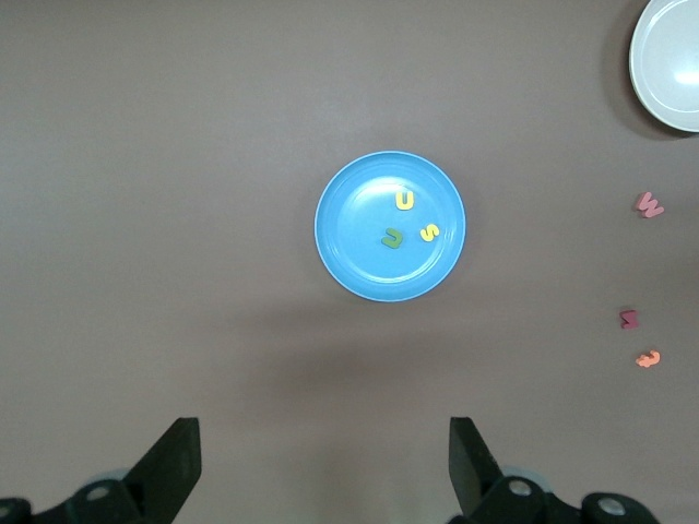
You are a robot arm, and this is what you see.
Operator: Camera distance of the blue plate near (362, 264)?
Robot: approximately 577 millimeters
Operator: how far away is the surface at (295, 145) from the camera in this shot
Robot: approximately 562 millimeters
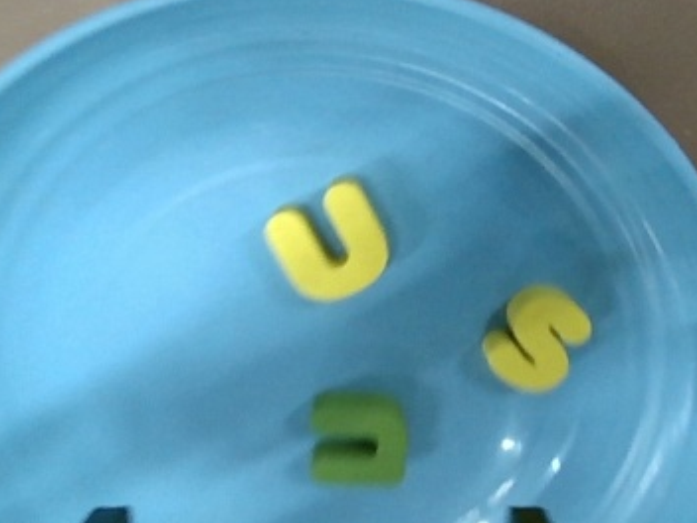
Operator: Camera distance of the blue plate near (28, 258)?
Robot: approximately 171 millimeters
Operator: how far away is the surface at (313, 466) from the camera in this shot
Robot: approximately 188 millimeters
